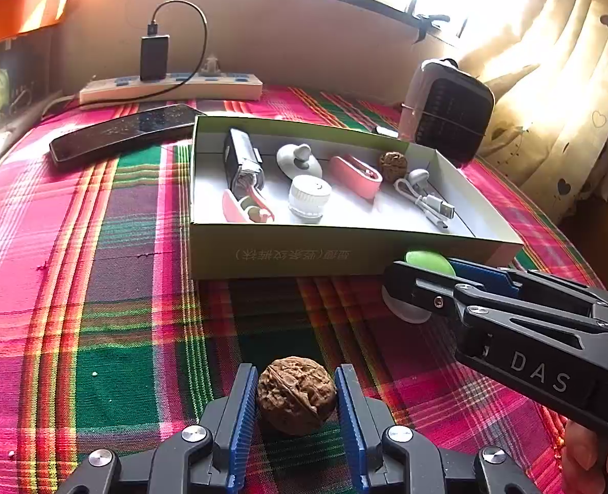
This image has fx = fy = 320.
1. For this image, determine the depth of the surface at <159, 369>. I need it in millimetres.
~113 mm
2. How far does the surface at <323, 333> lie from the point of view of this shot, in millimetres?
~147 mm
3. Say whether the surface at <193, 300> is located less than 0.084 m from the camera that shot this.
no
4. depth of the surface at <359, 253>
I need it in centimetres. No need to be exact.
~16 cm
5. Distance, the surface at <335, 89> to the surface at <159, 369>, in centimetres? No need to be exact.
~60 cm
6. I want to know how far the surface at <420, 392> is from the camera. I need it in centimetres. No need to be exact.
~13 cm
